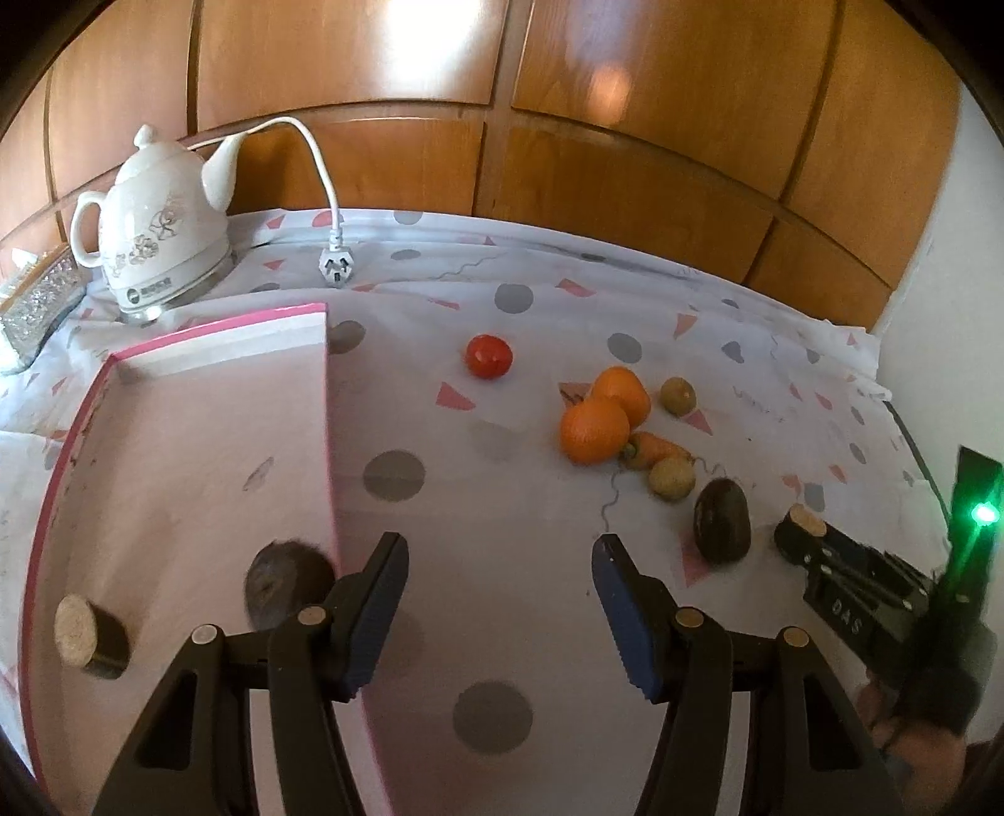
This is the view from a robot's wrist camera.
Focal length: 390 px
(1) Which thirds line could the brownish round fruit seen at (x=678, y=398) reach without crossing the centre of the frame: right or left?
Solution: right
(2) Coming at the tomato seen at (x=489, y=355) from the side opposite the brownish round fruit seen at (x=678, y=398): is that the left or right in the camera image?
Solution: left
